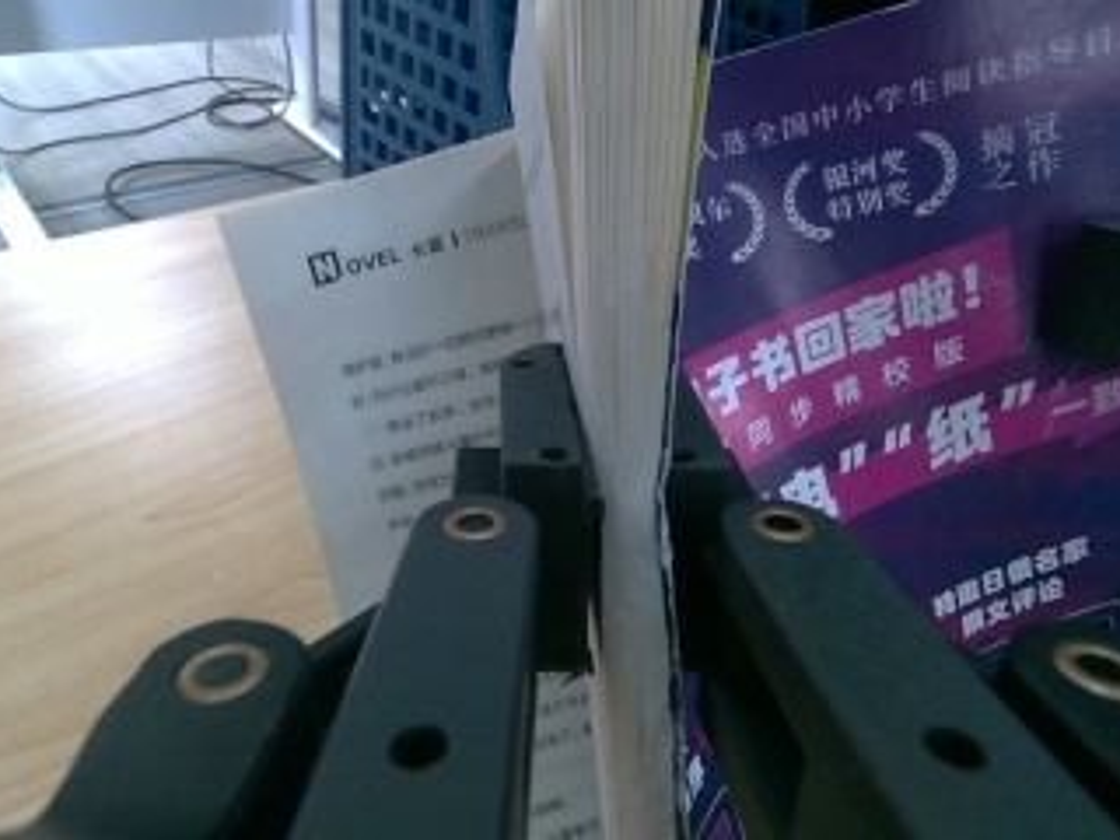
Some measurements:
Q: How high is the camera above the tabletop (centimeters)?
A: 22.7
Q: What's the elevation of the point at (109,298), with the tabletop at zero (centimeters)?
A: 0.0
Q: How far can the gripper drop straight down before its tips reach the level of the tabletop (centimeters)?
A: 16.0
